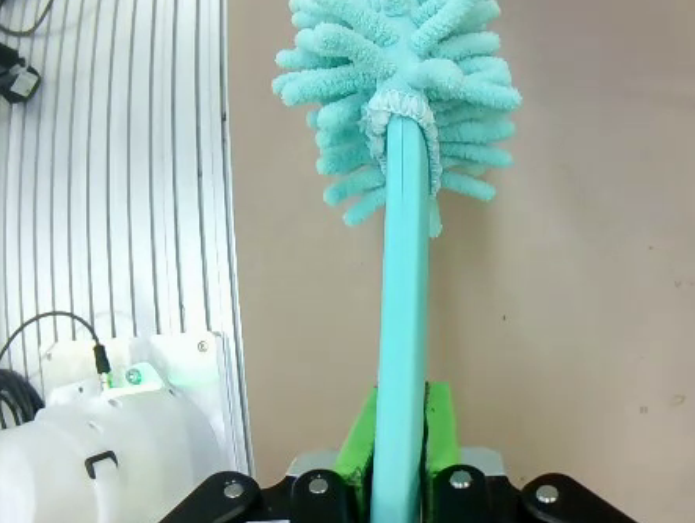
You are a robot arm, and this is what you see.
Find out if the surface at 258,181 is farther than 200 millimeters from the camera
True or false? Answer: True
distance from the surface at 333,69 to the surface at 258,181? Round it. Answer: Around 25 centimeters
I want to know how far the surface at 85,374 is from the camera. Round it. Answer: Around 57 centimeters
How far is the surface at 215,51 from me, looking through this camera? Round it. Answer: Around 57 centimeters
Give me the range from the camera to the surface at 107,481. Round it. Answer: Around 38 centimeters
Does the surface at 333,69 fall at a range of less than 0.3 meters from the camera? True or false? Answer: True
